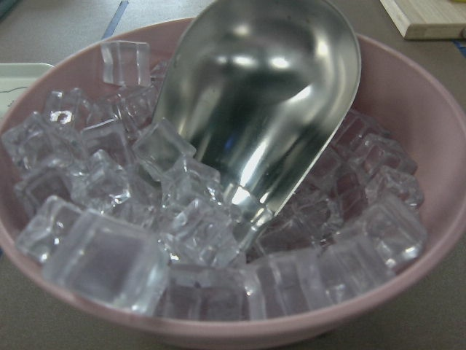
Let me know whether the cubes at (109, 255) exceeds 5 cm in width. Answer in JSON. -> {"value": false}
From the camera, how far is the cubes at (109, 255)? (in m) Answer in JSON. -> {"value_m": 0.093}
